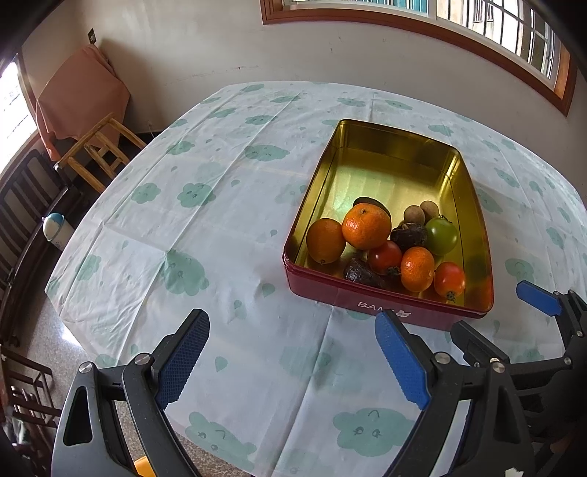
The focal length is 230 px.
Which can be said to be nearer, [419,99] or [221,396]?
[221,396]

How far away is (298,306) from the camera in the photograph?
0.187 metres

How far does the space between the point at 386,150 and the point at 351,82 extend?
836 mm

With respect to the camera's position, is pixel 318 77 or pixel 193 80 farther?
pixel 193 80

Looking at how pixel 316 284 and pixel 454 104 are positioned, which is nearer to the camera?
pixel 316 284

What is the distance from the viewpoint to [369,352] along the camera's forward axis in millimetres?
161

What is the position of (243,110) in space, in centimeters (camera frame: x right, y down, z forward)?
(-10.6, -30.4, 42.1)

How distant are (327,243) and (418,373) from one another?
0.133 metres

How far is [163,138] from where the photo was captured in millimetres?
403

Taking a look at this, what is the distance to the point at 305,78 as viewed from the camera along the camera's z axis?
87.9 centimetres

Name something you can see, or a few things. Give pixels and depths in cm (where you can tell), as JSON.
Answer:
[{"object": "dark fruit", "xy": [371, 201]}, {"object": "big orange", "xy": [365, 226], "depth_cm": 16.6}, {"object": "white lettering", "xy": [369, 305], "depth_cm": 16.1}]

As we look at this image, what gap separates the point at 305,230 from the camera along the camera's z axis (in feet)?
0.685

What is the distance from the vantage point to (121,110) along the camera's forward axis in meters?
1.271

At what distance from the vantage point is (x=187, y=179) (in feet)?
0.979

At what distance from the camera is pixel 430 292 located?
7.08 inches

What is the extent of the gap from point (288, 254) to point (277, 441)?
0.149m

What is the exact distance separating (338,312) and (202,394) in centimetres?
13.6

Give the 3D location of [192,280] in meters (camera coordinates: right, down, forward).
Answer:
(-0.098, 0.031, 0.208)
